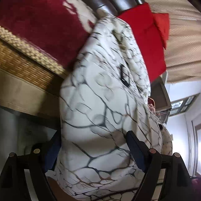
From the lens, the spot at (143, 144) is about 8 cm away.
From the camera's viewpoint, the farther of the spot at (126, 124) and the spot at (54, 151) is the spot at (126, 124).
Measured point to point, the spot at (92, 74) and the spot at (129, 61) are 16 cm apart.
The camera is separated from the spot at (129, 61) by 21 cm.
